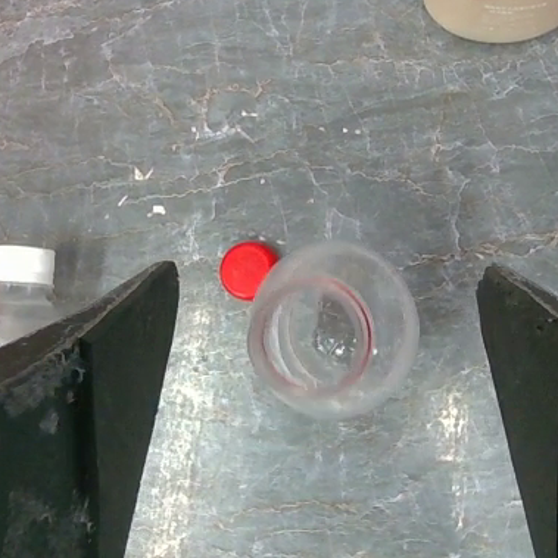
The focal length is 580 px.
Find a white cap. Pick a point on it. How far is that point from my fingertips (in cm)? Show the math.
Where the fingertips would meet: at (326, 277), depth ≈ 14.9 cm
White cap: at (15, 265), depth ≈ 28.8 cm
Ahead = object depth - fingertip depth = 28.8 - 14.9 = 13.9 cm
Right of the fingertips ≈ -15.9 cm
Down from the fingertips ≈ 1.1 cm
Distance = sqrt(ahead^2 + right^2 + down^2) = sqrt(13.9^2 + (-15.9)^2 + 1.1^2) = 21.1 cm
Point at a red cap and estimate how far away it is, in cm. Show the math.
Pixel: (246, 265)
Edges: (229, 292), (260, 243)
Apparent span = sqrt((260 - 229)^2 + (292 - 243)^2) = 58 px
Actual span ≈ 3.1 cm
Distance from the camera = focal length * actual span / apparent span = 580 * 3.1 / 58 = 31.0 cm
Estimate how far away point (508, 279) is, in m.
0.13
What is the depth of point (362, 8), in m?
0.34
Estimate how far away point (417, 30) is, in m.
0.34
